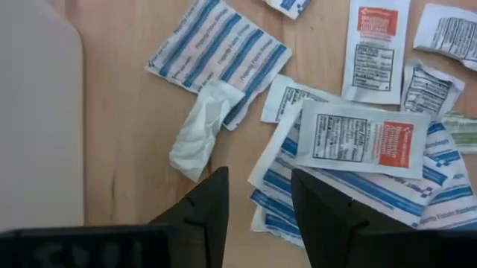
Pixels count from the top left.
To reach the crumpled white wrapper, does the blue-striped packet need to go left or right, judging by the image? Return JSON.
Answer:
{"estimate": "left"}
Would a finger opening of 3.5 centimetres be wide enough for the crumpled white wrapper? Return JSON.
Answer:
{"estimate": true}
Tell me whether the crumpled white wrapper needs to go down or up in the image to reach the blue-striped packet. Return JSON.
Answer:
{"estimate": "down"}
